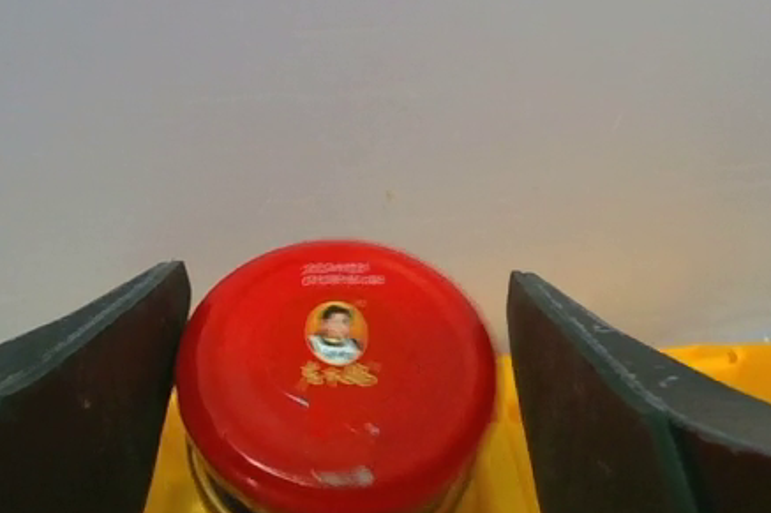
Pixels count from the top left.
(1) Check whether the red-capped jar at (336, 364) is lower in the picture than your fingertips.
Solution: Yes.
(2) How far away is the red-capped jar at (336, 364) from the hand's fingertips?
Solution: Distance from the claw tips to the red-capped jar at (336, 364) is estimated at 1.0 inches.
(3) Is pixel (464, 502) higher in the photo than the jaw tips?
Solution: No.
